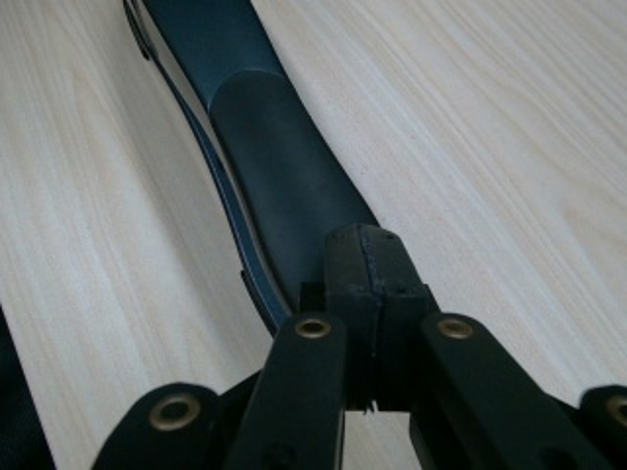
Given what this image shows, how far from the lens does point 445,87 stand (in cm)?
22.4

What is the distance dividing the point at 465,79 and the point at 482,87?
0.033ft

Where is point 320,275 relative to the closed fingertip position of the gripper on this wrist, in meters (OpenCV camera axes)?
(-0.009, 0.005, 0.014)

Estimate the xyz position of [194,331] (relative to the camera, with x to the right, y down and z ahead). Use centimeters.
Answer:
(-4.9, 4.1, 17.9)

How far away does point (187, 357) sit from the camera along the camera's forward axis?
175 millimetres

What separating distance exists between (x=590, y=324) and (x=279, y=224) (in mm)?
144

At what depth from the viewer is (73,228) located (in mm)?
194

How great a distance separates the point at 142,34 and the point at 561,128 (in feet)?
0.73

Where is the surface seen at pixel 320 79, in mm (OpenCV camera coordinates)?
(4, -82, 224)

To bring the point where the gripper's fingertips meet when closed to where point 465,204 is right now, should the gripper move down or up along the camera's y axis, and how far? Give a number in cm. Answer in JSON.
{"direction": "up", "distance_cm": 2.1}

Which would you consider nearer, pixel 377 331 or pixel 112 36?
pixel 377 331

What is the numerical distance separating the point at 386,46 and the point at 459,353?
20.7cm

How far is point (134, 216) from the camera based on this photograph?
0.20 meters

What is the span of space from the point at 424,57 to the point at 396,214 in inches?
3.76

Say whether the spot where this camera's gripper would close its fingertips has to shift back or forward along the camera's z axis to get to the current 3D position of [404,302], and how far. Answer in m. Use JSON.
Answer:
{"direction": "back", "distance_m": 0.032}

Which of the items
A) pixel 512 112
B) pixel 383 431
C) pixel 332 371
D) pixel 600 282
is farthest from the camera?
pixel 512 112

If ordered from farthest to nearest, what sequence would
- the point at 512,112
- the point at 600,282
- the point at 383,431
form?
the point at 512,112 → the point at 600,282 → the point at 383,431

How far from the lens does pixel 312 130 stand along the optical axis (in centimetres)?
16.5

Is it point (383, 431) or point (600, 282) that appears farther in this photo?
point (600, 282)

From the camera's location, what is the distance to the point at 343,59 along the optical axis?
229 millimetres

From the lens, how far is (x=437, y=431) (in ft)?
0.23

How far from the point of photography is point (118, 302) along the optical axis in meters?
0.18

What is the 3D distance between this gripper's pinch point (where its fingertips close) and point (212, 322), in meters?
0.09

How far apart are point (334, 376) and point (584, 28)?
27.3cm

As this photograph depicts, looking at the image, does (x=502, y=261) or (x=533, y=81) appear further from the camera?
(x=533, y=81)

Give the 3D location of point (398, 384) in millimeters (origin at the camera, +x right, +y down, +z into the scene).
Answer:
(17, 29, 83)

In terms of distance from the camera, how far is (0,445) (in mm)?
189
